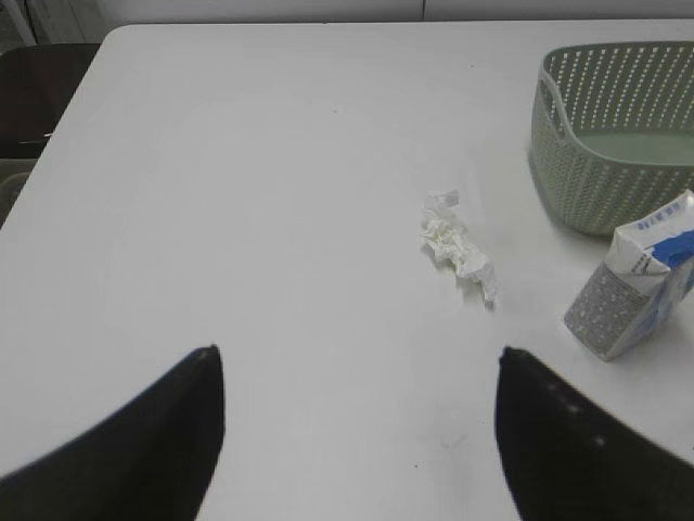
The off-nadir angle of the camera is 38 deg.
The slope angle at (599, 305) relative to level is 87 deg.
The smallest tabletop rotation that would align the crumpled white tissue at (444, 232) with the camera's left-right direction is 67 deg.
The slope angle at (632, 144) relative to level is 1 deg.
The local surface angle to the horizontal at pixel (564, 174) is 83 deg.
